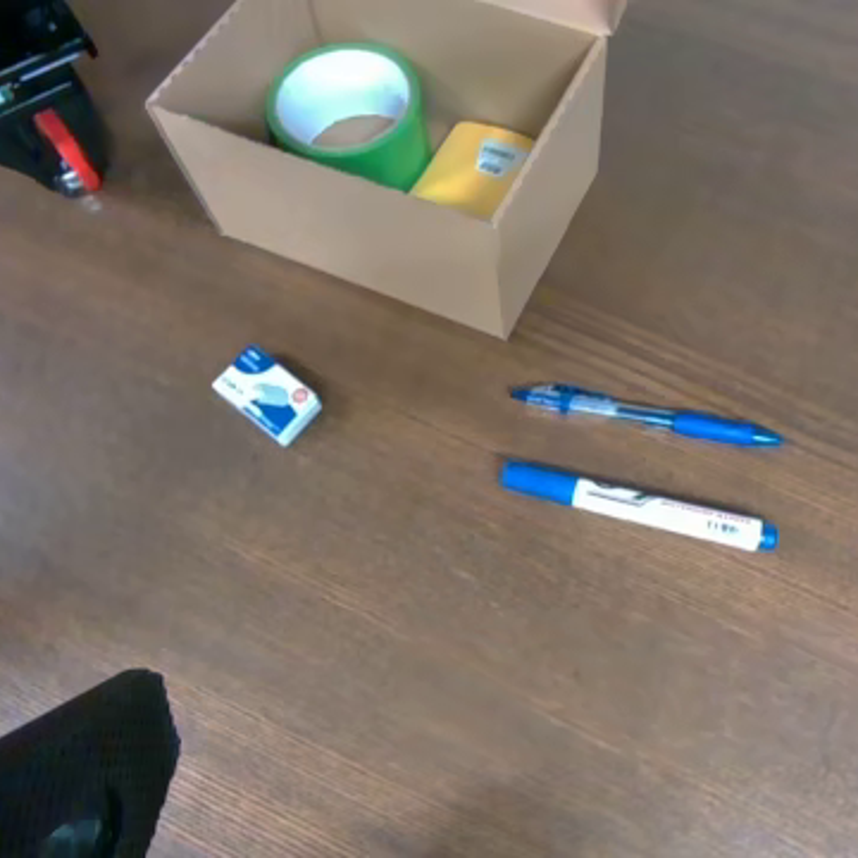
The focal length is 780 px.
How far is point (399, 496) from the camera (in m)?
0.40
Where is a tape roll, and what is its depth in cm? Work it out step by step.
Position in the image: (346, 82)
Endpoints: (278, 80), (425, 129)
Span in pixels = sqrt((425 - 278)^2 + (129 - 80)^2) = 155 px
Physical span ≈ 9.2 cm
Depth = focal length * physical span / span in pixels = 780 * 9.2 / 155 = 46.3 cm
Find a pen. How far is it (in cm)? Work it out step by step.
Position in the image: (728, 527)
Endpoints: (500, 473), (776, 540)
Span in pixels = sqrt((776 - 500)^2 + (540 - 473)^2) = 284 px
Physical span ≈ 14.0 cm
Depth = focal length * physical span / span in pixels = 780 * 14.0 / 284 = 38.5 cm
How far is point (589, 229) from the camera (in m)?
0.47
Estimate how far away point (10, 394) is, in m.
0.43
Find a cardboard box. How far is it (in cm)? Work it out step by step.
Position in the image: (511, 56)
Endpoints: (182, 168), (597, 168)
Span in pixels = 597 - 182 = 415 px
Physical span ≈ 23.0 cm
Depth = focal length * physical span / span in pixels = 780 * 23.0 / 415 = 43.2 cm
